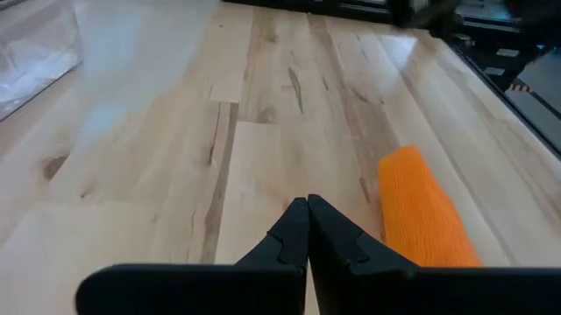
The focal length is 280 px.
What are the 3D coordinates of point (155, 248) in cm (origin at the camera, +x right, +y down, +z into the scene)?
(-8.6, 5.9, 19.1)

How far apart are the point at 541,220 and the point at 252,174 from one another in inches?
10.34

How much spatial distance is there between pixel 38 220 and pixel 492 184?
1.266ft

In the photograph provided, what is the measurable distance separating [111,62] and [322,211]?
0.364m

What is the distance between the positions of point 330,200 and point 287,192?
3.7 centimetres

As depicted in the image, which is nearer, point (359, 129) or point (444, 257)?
point (444, 257)

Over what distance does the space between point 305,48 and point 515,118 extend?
0.309 meters

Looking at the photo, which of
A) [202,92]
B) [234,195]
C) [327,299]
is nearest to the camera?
[327,299]

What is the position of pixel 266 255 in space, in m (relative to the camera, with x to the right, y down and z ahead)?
(-0.003, 0.020, 0.061)

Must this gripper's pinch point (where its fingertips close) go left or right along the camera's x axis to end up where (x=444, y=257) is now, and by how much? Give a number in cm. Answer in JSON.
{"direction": "right", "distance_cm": 8.5}

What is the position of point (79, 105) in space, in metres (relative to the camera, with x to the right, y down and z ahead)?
(-0.204, -0.055, 0.282)

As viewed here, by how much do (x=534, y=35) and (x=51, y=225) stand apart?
842 millimetres

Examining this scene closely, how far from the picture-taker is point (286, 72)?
0.382 meters

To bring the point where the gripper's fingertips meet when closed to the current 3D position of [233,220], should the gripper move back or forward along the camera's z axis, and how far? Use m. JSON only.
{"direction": "forward", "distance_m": 0.105}

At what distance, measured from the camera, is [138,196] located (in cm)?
21.8

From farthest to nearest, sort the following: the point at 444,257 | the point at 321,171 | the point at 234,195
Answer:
1. the point at 321,171
2. the point at 234,195
3. the point at 444,257

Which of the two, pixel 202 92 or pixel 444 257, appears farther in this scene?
pixel 202 92

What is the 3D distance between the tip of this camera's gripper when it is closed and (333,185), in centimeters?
14.6

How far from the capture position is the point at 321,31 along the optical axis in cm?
50.7

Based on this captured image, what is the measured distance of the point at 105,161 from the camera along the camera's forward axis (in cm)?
23.7

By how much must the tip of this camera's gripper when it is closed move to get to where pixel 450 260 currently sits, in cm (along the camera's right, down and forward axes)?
(8.7, 3.9, 5.5)

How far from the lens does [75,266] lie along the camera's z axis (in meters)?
0.176

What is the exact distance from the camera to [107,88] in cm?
30.7

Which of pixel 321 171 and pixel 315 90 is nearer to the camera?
pixel 321 171

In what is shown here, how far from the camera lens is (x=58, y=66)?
31.6 centimetres

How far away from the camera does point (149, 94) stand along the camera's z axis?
12.14 inches

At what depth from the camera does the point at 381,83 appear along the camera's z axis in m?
0.396
